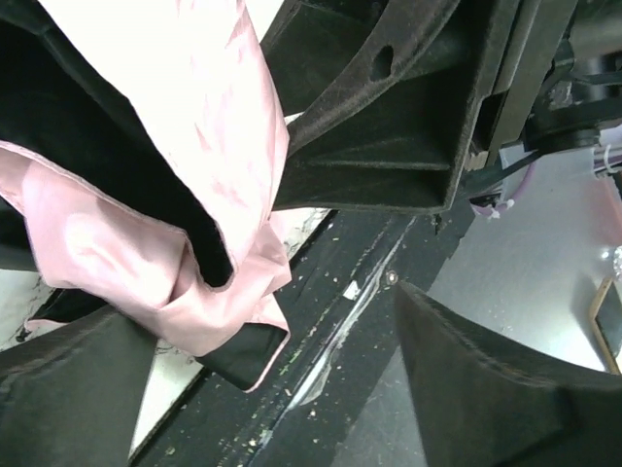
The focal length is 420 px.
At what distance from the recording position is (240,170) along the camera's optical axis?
10.2 centimetres

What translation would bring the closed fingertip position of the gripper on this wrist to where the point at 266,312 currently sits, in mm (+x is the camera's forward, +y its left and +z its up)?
(114, 16, -29)

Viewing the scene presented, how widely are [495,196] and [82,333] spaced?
1.486ft

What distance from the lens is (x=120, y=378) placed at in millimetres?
110

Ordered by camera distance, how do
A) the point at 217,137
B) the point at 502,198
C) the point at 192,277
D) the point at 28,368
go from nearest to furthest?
1. the point at 28,368
2. the point at 217,137
3. the point at 192,277
4. the point at 502,198

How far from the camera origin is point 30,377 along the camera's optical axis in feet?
0.236

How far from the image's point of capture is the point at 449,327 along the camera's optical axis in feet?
0.331

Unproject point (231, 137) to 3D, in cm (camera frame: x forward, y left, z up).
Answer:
(9.8, 1.9, 2.2)

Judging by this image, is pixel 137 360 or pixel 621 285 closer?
pixel 137 360

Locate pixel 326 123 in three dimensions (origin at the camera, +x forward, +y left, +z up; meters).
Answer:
(0.127, -0.004, 0.033)

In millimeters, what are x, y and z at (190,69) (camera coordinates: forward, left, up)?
(86, 25, 34)

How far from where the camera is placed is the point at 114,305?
0.112 meters

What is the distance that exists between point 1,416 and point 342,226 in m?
0.281

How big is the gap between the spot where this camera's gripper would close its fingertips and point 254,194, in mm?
51

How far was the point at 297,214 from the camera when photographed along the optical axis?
0.307m

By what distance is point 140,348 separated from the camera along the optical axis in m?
0.124

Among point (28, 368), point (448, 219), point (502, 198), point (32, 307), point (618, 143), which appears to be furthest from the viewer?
point (618, 143)

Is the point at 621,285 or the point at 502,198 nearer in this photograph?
the point at 502,198

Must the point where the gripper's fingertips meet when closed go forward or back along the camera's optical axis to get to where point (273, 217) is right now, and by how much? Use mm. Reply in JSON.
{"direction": "forward", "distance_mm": 144}

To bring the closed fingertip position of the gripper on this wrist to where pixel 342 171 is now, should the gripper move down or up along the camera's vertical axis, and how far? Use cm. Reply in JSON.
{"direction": "up", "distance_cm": 4.3}

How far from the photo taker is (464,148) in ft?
0.431

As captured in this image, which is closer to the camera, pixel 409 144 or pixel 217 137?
pixel 217 137

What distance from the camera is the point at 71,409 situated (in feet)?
0.281

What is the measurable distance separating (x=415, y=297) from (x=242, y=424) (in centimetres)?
19.2

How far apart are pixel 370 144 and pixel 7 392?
11.8 centimetres

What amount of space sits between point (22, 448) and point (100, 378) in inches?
1.12

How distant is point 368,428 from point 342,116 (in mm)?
285
